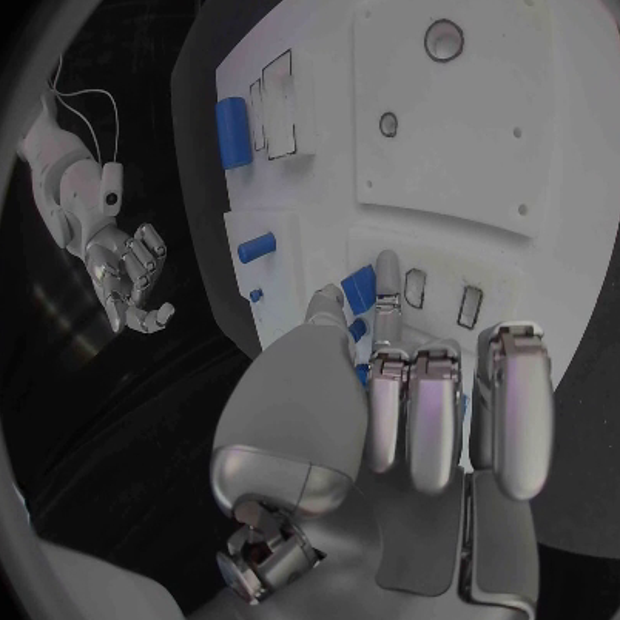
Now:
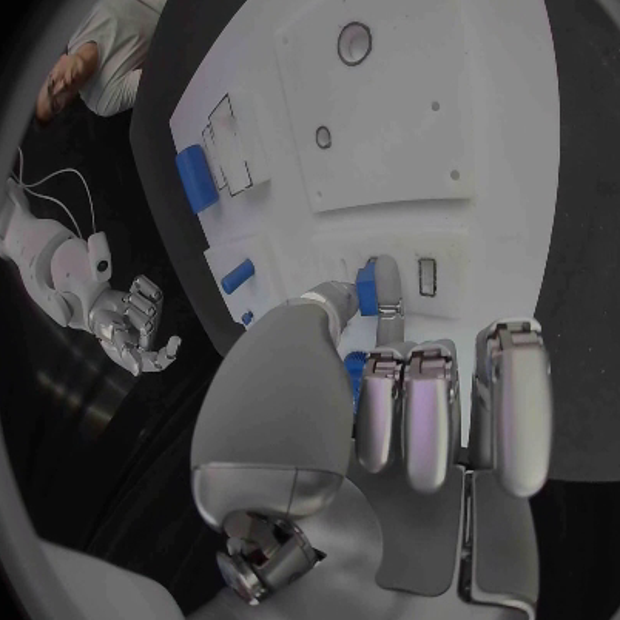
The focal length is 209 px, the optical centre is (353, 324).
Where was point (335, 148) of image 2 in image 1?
[399, 140]
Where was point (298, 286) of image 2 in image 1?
[320, 276]
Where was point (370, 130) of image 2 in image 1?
[444, 133]
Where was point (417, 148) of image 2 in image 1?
[489, 169]
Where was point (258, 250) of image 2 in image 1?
[284, 226]
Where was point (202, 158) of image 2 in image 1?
[244, 113]
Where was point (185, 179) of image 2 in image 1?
[222, 129]
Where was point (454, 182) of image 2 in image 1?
[520, 217]
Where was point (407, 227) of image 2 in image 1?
[460, 248]
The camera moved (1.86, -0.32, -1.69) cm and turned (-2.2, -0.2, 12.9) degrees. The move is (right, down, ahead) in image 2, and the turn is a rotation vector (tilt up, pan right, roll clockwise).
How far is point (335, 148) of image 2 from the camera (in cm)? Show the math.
Match in image 1: (399, 140)
Lens distortion: too large to triangulate
Estimated depth ≈ 11.4 cm
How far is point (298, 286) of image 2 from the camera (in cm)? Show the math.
Match in image 1: (320, 276)
Lens distortion: too large to triangulate
Estimated depth ≈ 21.1 cm
